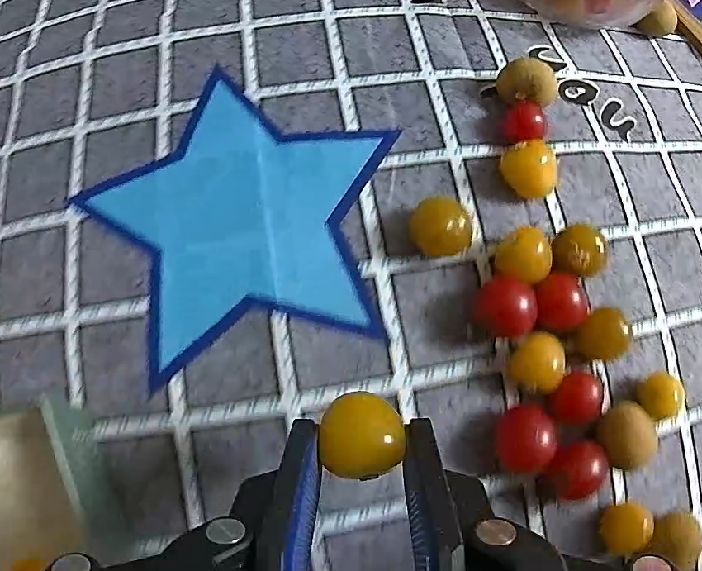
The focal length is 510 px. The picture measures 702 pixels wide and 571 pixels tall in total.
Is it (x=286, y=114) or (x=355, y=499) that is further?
(x=286, y=114)

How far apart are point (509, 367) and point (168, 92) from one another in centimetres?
17.8

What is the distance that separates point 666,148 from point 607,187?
53 mm

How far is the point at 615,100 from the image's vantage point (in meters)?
0.22

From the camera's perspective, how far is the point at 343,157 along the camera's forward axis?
7.70 inches

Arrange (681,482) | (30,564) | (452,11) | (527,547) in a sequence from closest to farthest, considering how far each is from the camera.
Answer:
(527,547) < (30,564) < (681,482) < (452,11)

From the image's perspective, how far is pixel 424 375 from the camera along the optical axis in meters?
0.17

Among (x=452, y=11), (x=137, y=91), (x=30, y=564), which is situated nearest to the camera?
(x=30, y=564)

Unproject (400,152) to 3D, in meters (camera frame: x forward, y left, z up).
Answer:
(0.198, -0.019, 0.053)

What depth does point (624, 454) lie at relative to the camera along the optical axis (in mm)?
153

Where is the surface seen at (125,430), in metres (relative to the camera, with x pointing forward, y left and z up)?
(0.159, 0.078, -0.049)

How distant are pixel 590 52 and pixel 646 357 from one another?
16.1 centimetres

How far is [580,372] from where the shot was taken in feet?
0.54

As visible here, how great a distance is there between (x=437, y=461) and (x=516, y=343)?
8.8 centimetres

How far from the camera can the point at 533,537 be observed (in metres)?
0.07

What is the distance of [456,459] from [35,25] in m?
0.29

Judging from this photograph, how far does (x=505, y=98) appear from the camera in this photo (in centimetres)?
20.6

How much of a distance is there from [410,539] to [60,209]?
0.18 metres

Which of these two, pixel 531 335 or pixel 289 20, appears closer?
pixel 531 335

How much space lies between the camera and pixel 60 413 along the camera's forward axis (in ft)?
0.47

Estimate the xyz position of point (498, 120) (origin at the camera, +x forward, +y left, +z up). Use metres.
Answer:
(0.206, -0.063, 0.072)

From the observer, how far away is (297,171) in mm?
192

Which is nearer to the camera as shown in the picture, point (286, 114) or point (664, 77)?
point (286, 114)
